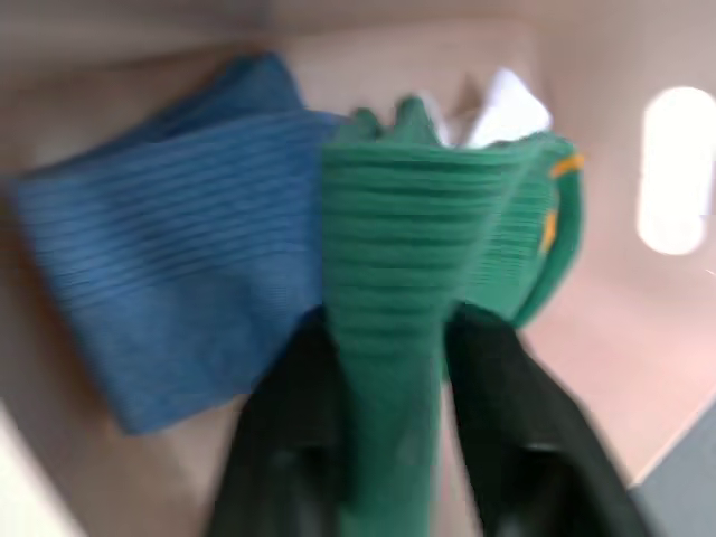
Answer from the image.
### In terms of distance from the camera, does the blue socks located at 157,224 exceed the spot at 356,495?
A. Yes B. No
A

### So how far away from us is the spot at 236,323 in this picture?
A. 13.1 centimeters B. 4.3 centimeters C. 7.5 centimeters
A

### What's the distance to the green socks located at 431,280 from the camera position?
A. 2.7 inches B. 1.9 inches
A

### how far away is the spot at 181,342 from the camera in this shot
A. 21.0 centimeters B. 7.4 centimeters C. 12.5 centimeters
C

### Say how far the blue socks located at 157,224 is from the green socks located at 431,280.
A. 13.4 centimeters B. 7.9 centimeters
B

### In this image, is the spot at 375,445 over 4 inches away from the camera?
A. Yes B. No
B

